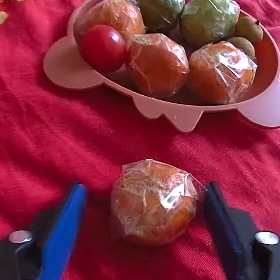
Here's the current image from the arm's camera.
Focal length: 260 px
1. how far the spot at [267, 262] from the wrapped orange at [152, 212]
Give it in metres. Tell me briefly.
Approximately 0.049 m.
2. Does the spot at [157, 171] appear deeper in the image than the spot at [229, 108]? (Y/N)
N.
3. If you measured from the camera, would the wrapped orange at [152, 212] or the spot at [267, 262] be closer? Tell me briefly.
The spot at [267, 262], I think.
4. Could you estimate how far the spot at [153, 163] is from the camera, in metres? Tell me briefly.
Approximately 0.115 m.
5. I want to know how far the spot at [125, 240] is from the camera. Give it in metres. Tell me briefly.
I'd say 0.103 m.
